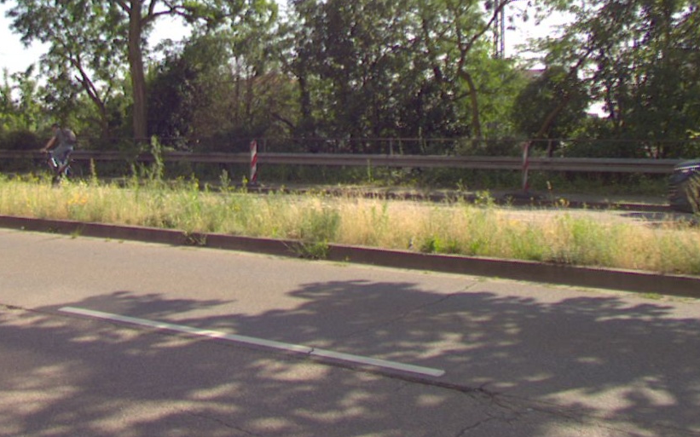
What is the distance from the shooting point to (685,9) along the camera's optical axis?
78.6ft

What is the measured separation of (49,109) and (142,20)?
5.87 meters

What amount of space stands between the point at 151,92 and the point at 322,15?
8.16 metres

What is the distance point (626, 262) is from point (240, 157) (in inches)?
735

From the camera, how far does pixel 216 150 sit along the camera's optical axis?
26.4 metres

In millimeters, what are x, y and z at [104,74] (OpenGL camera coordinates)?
(-8807, 4968, -29488)

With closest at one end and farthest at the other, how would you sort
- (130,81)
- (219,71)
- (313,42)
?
(313,42) < (219,71) < (130,81)

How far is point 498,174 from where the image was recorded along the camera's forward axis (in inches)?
875

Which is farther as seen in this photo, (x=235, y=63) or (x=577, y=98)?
(x=235, y=63)

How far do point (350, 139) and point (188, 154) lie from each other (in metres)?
7.41

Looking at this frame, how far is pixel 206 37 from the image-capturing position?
30258mm

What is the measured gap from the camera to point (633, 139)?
21.3 meters

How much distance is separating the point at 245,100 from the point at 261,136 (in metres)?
6.40

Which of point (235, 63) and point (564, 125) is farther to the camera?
point (235, 63)

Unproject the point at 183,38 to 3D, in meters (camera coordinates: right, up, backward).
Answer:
(-6.43, 6.80, -32.34)

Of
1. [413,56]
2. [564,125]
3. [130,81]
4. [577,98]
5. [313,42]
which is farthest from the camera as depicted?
[130,81]

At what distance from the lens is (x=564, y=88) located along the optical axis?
79.7 ft

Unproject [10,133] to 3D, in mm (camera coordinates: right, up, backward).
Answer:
(-13451, 3162, -32153)

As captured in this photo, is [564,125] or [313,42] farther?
[313,42]

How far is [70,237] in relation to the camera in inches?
404

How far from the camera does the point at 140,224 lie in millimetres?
10246

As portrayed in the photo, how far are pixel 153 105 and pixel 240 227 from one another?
20.2m

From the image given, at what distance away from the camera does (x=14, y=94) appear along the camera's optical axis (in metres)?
35.8
